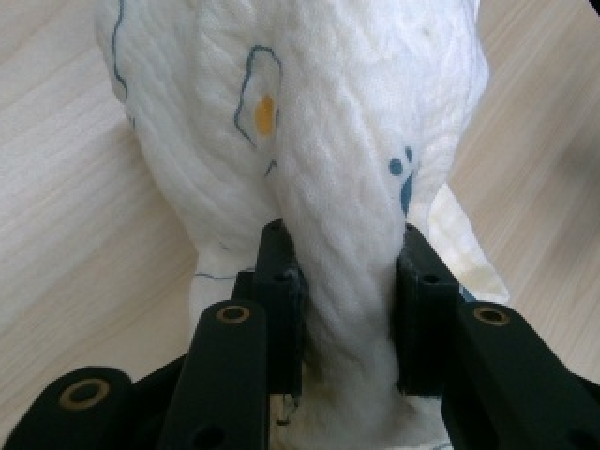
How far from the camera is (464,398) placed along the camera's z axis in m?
0.071

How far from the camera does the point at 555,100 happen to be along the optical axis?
0.284m

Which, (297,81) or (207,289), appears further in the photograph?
(207,289)

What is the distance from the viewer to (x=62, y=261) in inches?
6.09

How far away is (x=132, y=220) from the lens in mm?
166

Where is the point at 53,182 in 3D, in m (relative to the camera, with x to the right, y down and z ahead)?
(-0.095, -0.016, 0.157)

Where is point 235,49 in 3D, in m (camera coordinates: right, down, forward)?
(-0.014, -0.039, 0.090)

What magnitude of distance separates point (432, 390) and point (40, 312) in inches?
5.52

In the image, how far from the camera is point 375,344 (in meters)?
0.084

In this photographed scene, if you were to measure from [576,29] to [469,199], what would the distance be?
0.599 feet

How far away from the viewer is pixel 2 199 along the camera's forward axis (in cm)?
15.0

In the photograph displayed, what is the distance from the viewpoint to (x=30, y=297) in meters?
0.149

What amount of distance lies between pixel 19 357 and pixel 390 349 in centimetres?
13.6

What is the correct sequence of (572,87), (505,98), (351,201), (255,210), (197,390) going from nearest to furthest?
1. (197,390)
2. (351,201)
3. (255,210)
4. (505,98)
5. (572,87)

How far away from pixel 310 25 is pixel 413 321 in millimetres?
59

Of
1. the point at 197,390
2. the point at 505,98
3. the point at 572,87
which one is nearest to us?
the point at 197,390

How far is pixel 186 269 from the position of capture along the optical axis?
17.2 centimetres

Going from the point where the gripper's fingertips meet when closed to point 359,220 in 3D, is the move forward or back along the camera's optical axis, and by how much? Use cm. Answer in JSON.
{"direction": "back", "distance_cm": 3.4}

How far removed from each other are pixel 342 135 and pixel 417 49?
2.5 cm

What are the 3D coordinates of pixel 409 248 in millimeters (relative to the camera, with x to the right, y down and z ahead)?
(23, 5, 85)

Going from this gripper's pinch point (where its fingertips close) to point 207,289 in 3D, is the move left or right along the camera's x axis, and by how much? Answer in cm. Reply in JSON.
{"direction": "left", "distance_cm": 3.9}

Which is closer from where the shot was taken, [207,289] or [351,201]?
[351,201]

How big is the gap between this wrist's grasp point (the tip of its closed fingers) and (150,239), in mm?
90

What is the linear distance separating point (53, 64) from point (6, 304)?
95mm

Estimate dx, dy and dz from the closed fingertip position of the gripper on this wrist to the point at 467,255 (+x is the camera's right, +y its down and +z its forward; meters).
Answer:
(0.051, 0.004, 0.034)

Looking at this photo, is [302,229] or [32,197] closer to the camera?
[302,229]

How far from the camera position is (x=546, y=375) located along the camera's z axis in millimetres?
57
